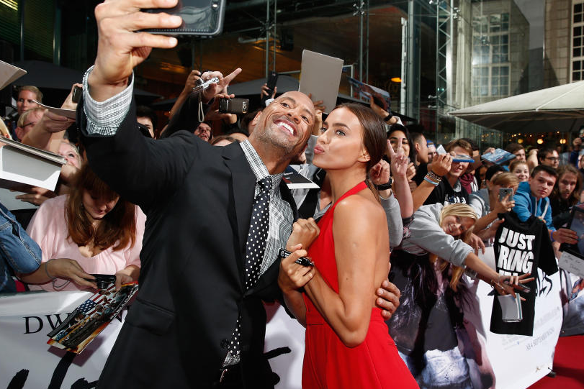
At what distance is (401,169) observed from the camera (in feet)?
11.7

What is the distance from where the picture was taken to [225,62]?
1791 cm

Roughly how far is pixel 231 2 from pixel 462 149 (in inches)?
491

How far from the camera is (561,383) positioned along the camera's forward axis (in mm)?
4671

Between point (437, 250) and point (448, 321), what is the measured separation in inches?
22.3

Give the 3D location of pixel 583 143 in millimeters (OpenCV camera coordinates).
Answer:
(6032, -1058, 10147)

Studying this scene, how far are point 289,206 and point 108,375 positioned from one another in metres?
1.01

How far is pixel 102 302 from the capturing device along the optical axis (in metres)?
2.18

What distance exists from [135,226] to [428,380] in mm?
2337

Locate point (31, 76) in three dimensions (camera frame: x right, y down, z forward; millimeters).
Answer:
(-3685, -1669, 6690)

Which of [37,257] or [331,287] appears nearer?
[331,287]

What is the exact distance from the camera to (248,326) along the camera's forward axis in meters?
1.80

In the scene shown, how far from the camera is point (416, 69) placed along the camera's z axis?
1332 centimetres

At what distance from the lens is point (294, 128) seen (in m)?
2.10

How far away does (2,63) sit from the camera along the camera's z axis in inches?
117

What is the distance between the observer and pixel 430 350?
11.6ft

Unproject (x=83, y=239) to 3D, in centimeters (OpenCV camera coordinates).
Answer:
(-119, 25, 271)

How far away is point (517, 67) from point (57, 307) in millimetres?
18033

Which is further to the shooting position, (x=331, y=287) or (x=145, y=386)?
(x=331, y=287)

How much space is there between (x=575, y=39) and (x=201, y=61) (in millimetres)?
16798

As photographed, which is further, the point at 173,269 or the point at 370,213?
the point at 370,213

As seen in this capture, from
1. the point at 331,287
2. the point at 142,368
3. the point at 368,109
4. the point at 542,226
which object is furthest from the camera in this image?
the point at 542,226

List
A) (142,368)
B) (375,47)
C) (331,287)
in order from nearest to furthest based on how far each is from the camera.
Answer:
(142,368), (331,287), (375,47)
